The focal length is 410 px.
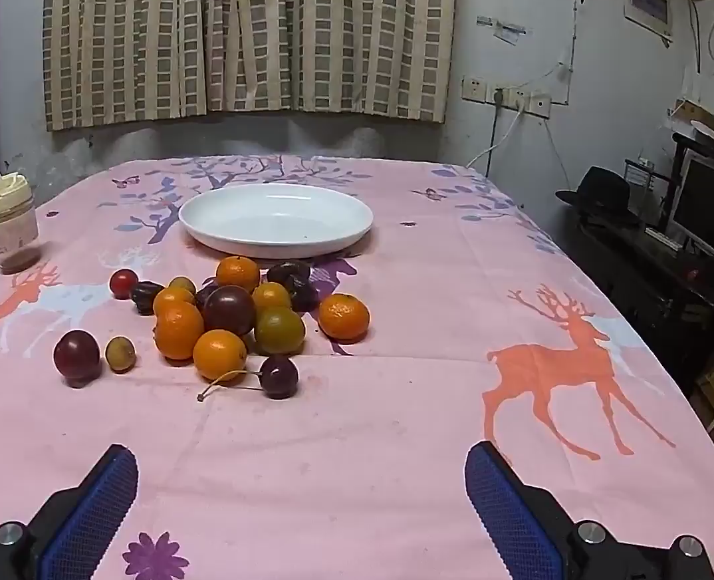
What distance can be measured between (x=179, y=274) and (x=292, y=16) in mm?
1086

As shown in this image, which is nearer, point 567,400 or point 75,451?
point 75,451

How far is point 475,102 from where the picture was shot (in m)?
1.30

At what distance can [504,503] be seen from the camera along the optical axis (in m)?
0.08

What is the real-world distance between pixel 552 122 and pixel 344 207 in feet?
3.80

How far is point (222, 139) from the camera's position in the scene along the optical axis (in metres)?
1.32

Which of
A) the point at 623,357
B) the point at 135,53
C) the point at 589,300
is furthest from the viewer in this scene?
the point at 135,53

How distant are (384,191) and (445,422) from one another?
0.56 meters

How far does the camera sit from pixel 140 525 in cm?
15.7

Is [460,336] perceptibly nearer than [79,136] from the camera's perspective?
Yes

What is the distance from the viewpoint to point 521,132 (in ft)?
4.38

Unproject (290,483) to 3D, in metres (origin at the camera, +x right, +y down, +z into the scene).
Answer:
(-0.035, 0.106, 0.206)

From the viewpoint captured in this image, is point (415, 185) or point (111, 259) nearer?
point (111, 259)

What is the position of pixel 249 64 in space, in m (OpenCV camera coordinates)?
(-0.312, -0.724, 1.125)

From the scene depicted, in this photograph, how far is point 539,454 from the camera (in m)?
0.24

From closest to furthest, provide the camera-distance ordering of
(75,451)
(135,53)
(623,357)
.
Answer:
(75,451) < (623,357) < (135,53)

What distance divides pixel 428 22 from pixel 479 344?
1.15 metres

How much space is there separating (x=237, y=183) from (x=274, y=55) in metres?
0.64

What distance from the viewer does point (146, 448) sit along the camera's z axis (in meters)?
0.21

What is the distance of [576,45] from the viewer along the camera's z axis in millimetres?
1165

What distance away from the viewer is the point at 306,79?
1.16 meters

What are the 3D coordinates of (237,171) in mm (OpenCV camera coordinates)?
(-249, -258, 825)

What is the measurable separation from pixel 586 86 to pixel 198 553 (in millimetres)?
1705
